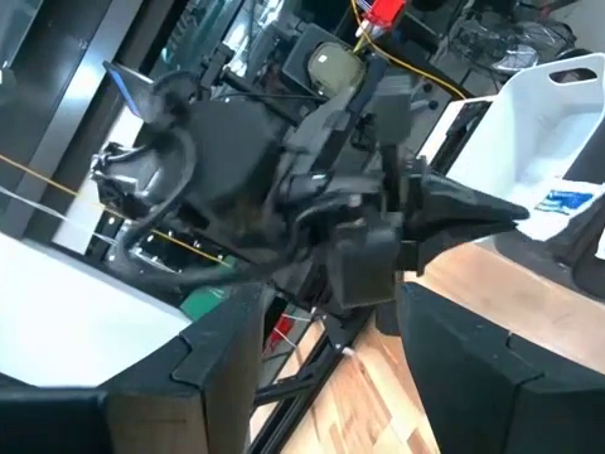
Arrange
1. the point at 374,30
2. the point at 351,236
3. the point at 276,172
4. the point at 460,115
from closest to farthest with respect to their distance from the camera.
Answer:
1. the point at 351,236
2. the point at 276,172
3. the point at 460,115
4. the point at 374,30

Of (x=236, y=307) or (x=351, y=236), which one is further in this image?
(x=351, y=236)

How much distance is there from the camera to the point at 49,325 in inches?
120.69

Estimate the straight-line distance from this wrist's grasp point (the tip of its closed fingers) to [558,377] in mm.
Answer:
58

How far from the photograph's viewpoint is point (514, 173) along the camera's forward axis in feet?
1.580

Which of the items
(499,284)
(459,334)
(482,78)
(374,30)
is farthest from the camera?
(482,78)

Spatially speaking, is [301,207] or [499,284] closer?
[301,207]

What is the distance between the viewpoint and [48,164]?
2987 millimetres

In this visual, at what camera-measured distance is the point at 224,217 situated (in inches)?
9.50

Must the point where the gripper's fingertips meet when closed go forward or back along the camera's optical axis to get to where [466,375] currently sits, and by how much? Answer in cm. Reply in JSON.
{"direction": "back", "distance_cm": 3.8}

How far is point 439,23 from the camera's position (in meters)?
2.675

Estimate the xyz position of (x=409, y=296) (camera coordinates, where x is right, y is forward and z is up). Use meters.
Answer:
(0.025, 0.096, -0.016)

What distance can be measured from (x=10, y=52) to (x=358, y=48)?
2.386m

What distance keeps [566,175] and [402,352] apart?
0.286 meters

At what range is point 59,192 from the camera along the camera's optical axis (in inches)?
121.15

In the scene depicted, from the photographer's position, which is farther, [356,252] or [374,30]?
[374,30]

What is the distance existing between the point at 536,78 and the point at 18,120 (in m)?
3.431

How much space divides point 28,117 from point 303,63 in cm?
209.1

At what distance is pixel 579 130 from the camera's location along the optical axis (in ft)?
1.430

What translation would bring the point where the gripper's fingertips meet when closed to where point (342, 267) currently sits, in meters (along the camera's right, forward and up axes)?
(0.013, 0.117, -0.004)

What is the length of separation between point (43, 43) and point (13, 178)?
999 millimetres

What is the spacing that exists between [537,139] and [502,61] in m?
1.558

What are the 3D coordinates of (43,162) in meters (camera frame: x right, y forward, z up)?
(-1.923, 2.976, 0.482)

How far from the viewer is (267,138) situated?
232 millimetres

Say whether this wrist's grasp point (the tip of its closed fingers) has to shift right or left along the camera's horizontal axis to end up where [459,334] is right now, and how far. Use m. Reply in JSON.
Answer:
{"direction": "right", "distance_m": 0.019}

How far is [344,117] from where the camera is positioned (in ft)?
3.175

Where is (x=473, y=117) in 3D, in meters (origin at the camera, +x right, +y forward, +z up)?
(0.263, 0.627, 0.168)
